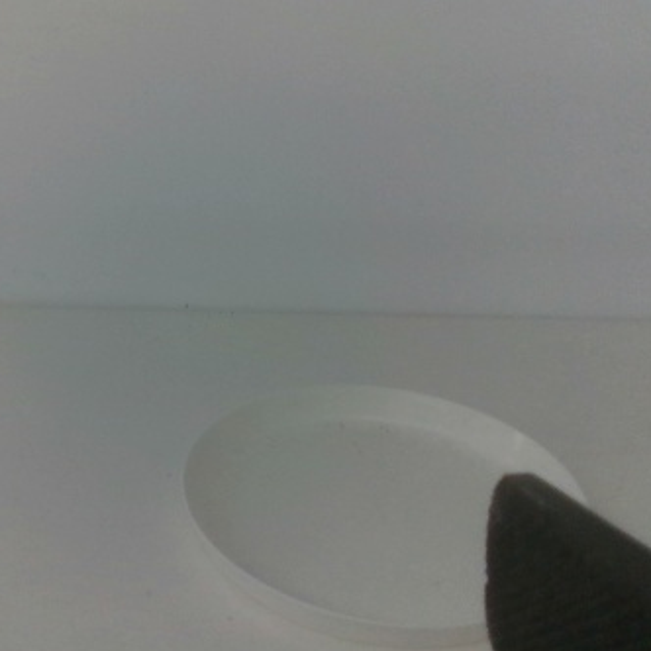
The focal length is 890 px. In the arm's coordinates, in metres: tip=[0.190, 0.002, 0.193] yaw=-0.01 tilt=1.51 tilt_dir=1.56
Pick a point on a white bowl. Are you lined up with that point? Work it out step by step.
White bowl: pixel (375, 526)
Going straight down, the gripper lands: below the picture
Gap right in the picture ≈ 0.087 m
Gap up in the picture ≈ 0.235 m
Picture right, in the arm's axes = (cos(yaw), sin(yaw)) = (cos(-0.01), sin(-0.01)) = (1.000, -0.010)
Picture up, in the arm's axes = (-sin(yaw), cos(yaw)) = (0.010, 1.000)
Move = gap right × picture right + gap up × picture up = 0.087 × (1.000, -0.010) + 0.235 × (0.010, 1.000) = (0.089, 0.234) m
Goal = tip + move = (0.190, 0.002) + (0.089, 0.234) = (0.279, 0.236) m
Length of the move = √(0.089² + 0.234²) = 0.250 m
Lined up (within 0.02 m)? 0.250 ≥ 0.02, so no
